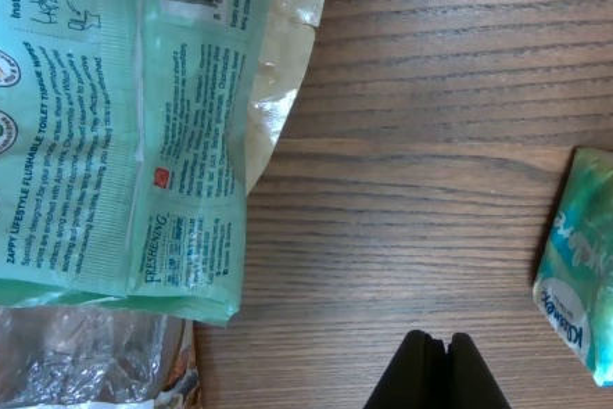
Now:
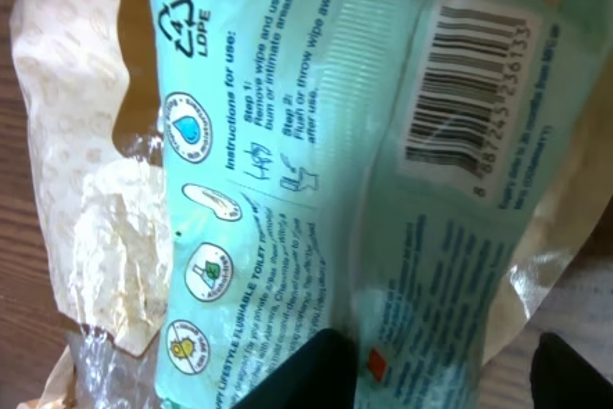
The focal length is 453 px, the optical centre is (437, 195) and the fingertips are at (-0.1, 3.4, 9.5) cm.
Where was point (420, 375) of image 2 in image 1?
[197, 163]
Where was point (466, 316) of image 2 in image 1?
[222, 105]
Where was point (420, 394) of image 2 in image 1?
[199, 178]
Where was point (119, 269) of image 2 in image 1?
out of view
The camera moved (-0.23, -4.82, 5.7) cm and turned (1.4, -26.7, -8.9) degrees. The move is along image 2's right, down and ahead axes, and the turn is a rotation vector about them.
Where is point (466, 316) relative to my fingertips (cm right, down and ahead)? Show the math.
Same point in image 1: (222, 105)
Lens distortion: small
Corrected for the turn = (222, 105) rotated by (-1.4, 26.7, 8.9) degrees = (461, 111)
Parallax in y = 111 - 316 = -205 px
Pixels from centre = 111 - 195 = -84 px
Depth = (focal length * move down - pixels from centre * move ahead) / parallax = (453 * (-4.82) - (-84) * 5.7) / (-205) = (-2183.46 - (-478.8)) / (-205) = -1704.66 / (-205) = 8.3 cm
Right of the camera = (x - centre x) * depth / focal length = (466 - 437) * 8.3 / 453 = 0.5 cm
Down from the camera = (y - centre y) * depth / focal length = (316 - 195) * 8.3 / 453 = 2.2 cm
Offset = (right, down, depth) - fingertips = (0.5, 2.2, 8.3) - (-0.1, 3.4, 9.5) = (0.6, -1.2, -1.2) cm
Would the fingertips close on that exact spot? maybe
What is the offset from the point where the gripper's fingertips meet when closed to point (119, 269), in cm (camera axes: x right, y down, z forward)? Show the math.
Same point in image 1: out of view, so can't triangulate
Depth by eye ≈ 11.5 cm
Right of the camera = (x - centre x) * depth / focal length = (119 - 437) * 11.5 / 453 = -8.1 cm
Down from the camera = (y - centre y) * depth / focal length = (269 - 195) * 11.5 / 453 = 1.9 cm
Offset = (right, down, depth) - fingertips = (-8.1, 1.9, 11.5) - (-0.1, 3.4, 9.5) = (-8.0, -1.5, 2.0) cm
Would the fingertips close on that exact spot? no
